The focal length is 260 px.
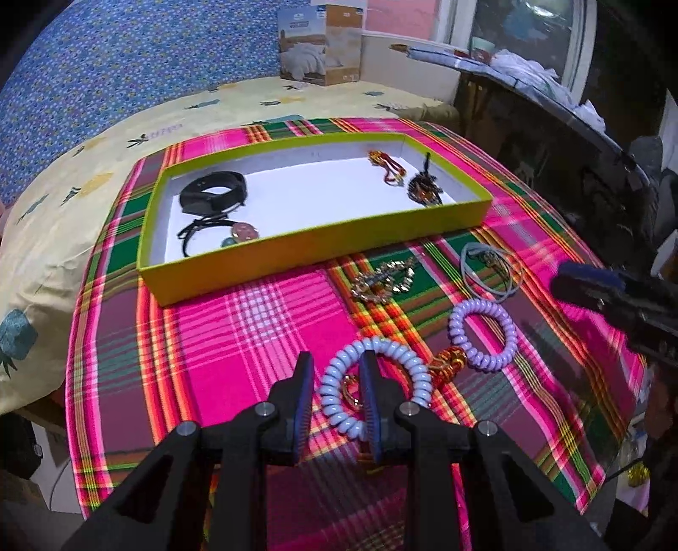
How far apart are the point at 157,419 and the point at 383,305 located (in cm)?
14.5

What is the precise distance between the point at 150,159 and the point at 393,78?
55.53 inches

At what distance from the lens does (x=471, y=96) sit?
65.0 centimetres

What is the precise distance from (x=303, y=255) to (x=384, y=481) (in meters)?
0.13

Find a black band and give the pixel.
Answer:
[212,193]

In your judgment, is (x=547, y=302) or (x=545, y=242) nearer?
(x=547, y=302)

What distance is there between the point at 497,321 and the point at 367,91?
1377mm

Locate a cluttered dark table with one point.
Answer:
(551, 98)

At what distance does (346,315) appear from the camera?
0.487 feet

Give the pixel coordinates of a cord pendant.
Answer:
[244, 231]

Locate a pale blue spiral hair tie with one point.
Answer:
(418,373)

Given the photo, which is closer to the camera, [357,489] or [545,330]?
[357,489]

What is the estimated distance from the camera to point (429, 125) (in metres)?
0.42

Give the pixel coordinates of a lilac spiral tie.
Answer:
(483, 335)

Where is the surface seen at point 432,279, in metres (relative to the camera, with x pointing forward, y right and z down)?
(0.172, 0.068, -0.008)

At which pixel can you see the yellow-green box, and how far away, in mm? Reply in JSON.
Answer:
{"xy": [314, 250], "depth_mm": 157}

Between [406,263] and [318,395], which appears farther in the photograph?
[406,263]

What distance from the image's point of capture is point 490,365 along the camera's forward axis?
128 mm

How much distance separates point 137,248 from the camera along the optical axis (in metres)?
0.17

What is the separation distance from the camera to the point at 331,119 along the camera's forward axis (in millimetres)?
377

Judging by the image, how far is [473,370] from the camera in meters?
0.13

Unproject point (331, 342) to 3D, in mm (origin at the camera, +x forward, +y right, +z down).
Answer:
(138, -2, 27)

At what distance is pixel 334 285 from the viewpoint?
161mm
